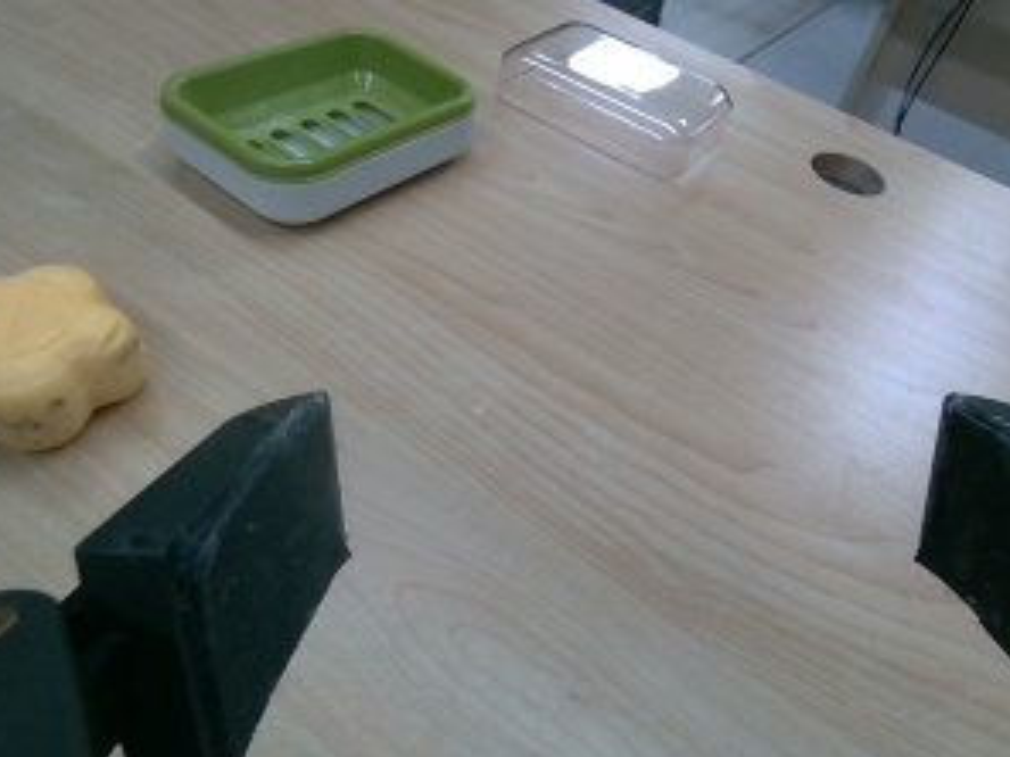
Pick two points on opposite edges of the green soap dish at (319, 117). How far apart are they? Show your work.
Physical size ≈ 13.8 cm
Edge pixels: (187, 161), (470, 87)
Size in pixels = √((470 - 187)² + (161 - 87)²) = 293 px
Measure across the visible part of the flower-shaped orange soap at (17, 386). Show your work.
Physical size ≈ 5.4 cm
Edge pixels: (4, 279), (26, 448)
Size in pixels = √((26 - 4)² + (448 - 279)²) = 170 px
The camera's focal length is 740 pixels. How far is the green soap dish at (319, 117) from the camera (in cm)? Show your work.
Distance = focal length × physical size / size in pixels = 740 × 13.8 / 293 = 34.9 cm
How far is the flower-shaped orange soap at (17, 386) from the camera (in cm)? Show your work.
Distance = focal length × physical size / size in pixels = 740 × 5.4 / 170 = 23.5 cm
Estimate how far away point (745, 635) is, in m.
0.240
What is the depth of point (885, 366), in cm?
34.1
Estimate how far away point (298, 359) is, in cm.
28.3
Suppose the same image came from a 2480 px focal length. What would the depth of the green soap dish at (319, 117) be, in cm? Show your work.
Distance = focal length × physical size / size in pixels = 2480 × 13.8 / 293 = 116.8 cm
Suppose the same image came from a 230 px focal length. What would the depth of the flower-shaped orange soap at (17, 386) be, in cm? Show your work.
Distance = focal length × physical size / size in pixels = 230 × 5.4 / 170 = 7.3 cm
